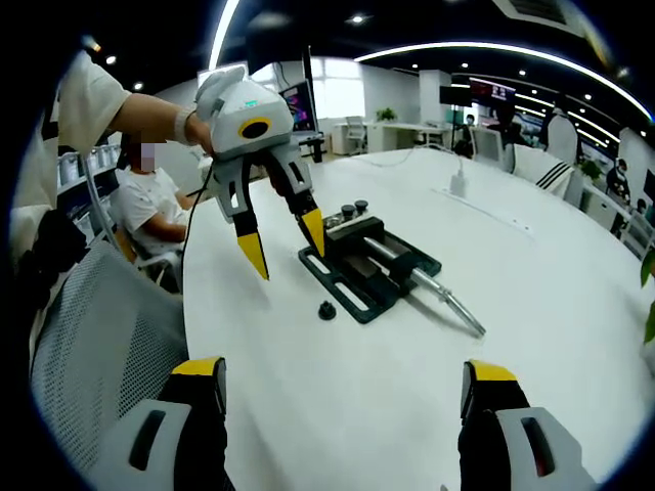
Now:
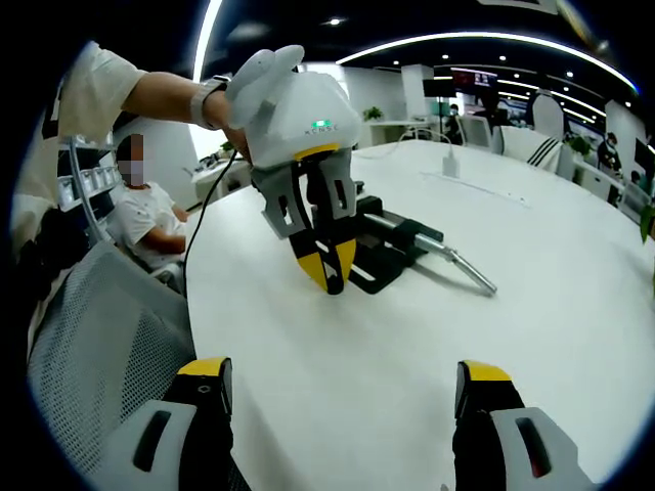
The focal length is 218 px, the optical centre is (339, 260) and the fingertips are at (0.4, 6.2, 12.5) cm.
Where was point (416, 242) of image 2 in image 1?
[412, 277]
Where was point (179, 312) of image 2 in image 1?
[175, 316]
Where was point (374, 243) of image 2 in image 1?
[370, 273]
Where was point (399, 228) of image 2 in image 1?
[398, 260]
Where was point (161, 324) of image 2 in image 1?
[157, 326]
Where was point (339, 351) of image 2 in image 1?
[327, 375]
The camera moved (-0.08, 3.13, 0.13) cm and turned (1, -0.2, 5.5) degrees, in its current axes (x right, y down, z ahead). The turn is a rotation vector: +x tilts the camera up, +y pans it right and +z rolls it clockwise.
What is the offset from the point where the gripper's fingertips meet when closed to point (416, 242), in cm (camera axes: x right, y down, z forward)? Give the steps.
Match in image 1: (412, 277)
Lens distortion: small
With the camera's turn undone = (412, 277) rotated by (-1, 0.2, -5.5) degrees = (414, 274)
Parallax in y = 274 - 242 = 32 px
Pixels from centre = 274 - 260 = 14 px
Depth = (focal length × move down - pixels from centre × move ahead) / parallax = (218 × 3.13 - 14 × 0.13) / 32 = (682.34 - 1.82) / 32 = 680.52 / 32 = 21.3 cm
Right of the camera ≈ 7.9 cm
Down from the camera ≈ -1.8 cm
From the fingertips = (right, down, depth) - fingertips = (7.9, -1.8, 21.3) - (0.4, 6.2, 12.5) = (7.5, -8.0, 8.8) cm
Would the fingertips close on that exact spot? no
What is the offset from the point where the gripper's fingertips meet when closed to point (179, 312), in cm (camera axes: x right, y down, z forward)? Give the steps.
Match in image 1: (175, 316)
Lens distortion: too large to triangulate
Depth by eye ≈ 23.6 cm
Right of the camera ≈ -22.1 cm
Down from the camera ≈ 7.2 cm
From the fingertips = (right, down, depth) - fingertips = (-22.1, 7.2, 23.6) - (0.4, 6.2, 12.5) = (-22.5, 1.0, 11.1) cm
Would the fingertips close on that exact spot? no
